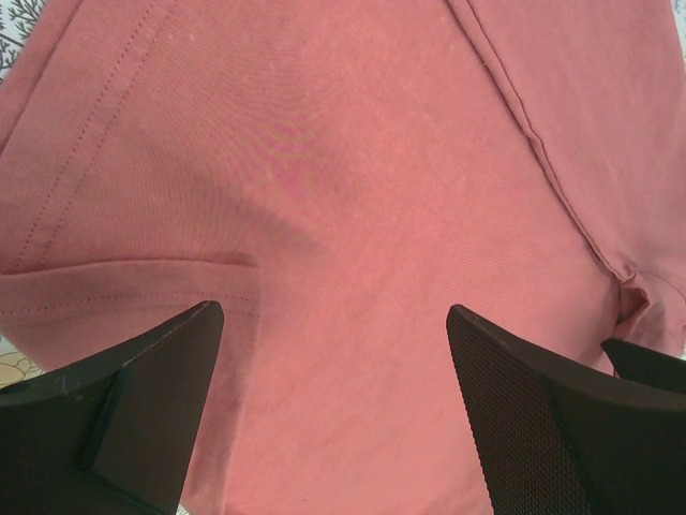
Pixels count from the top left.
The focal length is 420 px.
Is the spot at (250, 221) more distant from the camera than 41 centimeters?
no
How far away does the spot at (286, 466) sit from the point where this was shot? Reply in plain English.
Estimated at 24.4 centimeters.
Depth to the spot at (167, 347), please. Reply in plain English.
It's roughly 10.4 centimeters from the lens.
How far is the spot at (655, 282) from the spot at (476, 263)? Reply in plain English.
That's roughly 26.3 centimeters.
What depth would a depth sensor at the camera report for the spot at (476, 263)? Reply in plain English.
I'd say 25.6 centimeters.
